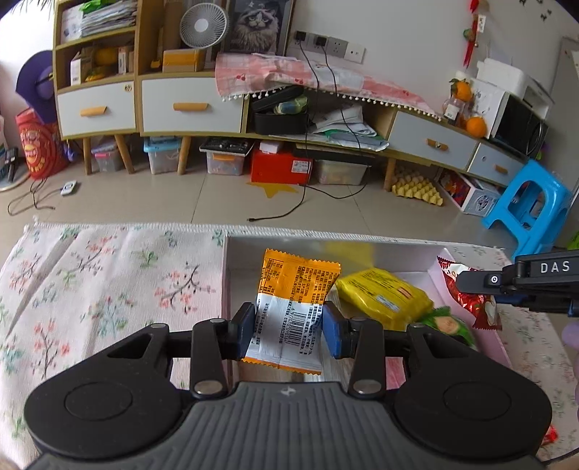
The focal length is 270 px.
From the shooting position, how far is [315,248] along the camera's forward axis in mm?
256

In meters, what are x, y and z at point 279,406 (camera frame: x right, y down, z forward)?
(-0.002, 0.037, 0.054)

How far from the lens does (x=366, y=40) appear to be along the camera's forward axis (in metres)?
0.869

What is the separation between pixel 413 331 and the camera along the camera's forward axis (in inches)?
3.48

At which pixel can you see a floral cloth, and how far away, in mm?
(108, 289), 210 mm

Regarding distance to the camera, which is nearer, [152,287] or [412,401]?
[412,401]

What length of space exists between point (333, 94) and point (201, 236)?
84.3 centimetres

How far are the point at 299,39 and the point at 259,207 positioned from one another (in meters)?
0.710

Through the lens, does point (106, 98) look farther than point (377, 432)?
Yes

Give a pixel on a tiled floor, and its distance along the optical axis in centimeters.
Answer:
[217, 203], 88.4 centimeters

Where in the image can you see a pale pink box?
(232, 253)

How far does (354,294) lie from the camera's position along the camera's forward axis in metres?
0.232

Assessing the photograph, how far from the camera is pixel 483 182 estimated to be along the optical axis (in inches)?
43.21

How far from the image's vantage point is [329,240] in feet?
0.839

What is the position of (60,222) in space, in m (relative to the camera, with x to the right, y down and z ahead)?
(-0.781, -0.082, 0.684)

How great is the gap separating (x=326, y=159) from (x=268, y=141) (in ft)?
0.750

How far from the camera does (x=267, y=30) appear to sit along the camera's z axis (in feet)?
2.646

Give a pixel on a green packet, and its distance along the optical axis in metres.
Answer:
(447, 324), 0.205 metres

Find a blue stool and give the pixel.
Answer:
(532, 206)

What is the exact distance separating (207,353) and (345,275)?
0.222 meters

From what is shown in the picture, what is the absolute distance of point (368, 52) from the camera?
2.983 ft

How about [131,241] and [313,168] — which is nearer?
[131,241]

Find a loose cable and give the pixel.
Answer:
[305, 187]
